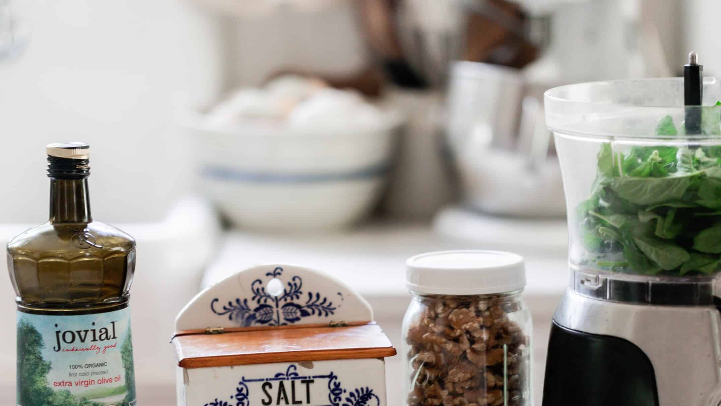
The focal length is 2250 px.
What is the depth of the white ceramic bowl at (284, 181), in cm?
317.2
